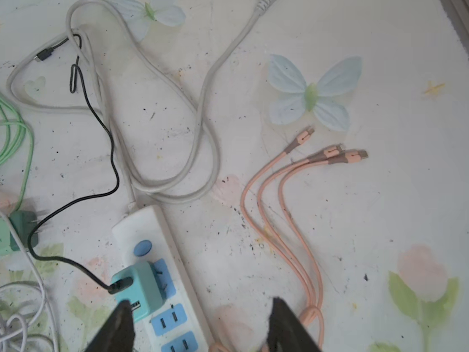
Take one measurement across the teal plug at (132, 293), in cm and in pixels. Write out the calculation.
True span ≈ 3.6 cm
Opposite edges: (117, 301), (157, 282)
Apparent span = √((157 − 117)² + (301 − 282)²) = 44 px
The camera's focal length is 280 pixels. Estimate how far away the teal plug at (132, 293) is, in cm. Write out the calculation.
Distance from the camera = focal length × true span ÷ apparent span = 280 × 3.6 ÷ 44 = 22.9 cm
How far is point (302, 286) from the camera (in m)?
0.28
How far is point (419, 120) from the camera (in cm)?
29.7
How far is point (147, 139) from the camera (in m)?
0.35
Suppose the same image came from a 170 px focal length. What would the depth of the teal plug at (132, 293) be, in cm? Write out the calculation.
Distance from the camera = focal length × true span ÷ apparent span = 170 × 3.6 ÷ 44 = 13.9 cm
